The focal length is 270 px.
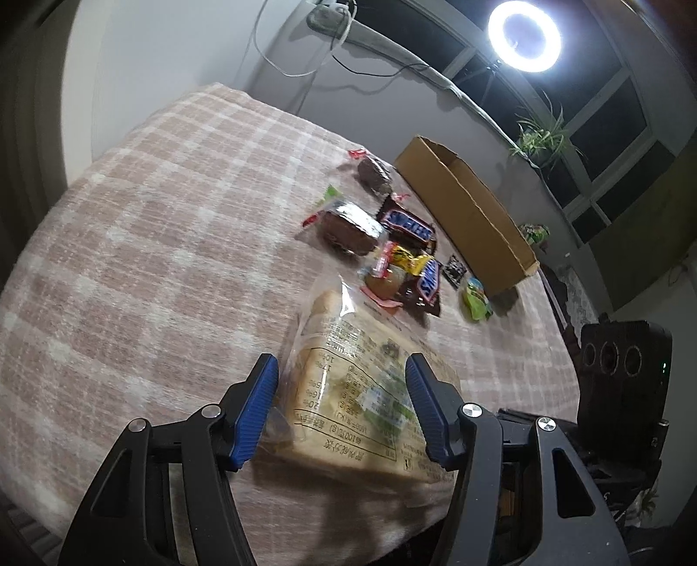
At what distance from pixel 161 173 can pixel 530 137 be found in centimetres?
93.3

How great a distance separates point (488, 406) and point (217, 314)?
9.34 inches

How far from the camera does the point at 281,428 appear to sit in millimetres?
92

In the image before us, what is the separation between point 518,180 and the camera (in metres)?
0.768

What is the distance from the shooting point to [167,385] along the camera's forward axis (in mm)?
98

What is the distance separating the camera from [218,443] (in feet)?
0.209

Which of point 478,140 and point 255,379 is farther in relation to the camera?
point 478,140

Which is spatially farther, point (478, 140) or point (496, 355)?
point (478, 140)

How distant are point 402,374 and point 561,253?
1449mm

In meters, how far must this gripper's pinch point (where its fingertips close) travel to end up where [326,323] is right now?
0.028

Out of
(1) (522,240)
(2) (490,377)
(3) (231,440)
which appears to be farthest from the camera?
(1) (522,240)

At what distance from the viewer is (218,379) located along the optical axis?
0.114m

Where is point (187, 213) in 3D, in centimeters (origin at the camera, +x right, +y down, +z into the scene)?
(-10.2, -5.0, 15.0)

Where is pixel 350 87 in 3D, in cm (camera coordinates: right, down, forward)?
(1.7, -54.9, 57.4)

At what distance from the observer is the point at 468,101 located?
57.0 cm

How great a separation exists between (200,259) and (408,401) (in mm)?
138

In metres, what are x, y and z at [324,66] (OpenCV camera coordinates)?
(-0.051, -0.588, 0.522)

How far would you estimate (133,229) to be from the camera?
0.402ft

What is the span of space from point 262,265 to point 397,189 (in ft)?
0.799

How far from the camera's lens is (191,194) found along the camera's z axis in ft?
0.518

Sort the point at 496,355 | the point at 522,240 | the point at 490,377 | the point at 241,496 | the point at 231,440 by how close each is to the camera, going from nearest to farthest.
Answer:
1. the point at 231,440
2. the point at 241,496
3. the point at 490,377
4. the point at 496,355
5. the point at 522,240

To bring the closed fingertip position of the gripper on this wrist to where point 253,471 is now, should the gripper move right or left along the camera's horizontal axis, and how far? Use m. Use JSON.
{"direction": "left", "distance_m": 0.042}

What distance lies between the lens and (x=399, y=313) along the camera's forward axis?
20.4cm

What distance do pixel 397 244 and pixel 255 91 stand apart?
0.665m

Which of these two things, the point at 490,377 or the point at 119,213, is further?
the point at 490,377

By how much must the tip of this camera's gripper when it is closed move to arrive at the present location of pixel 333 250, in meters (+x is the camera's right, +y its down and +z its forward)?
(-0.008, -0.065, 0.073)

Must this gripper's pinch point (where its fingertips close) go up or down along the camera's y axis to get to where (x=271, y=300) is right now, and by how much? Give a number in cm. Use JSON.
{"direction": "up", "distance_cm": 2.9}
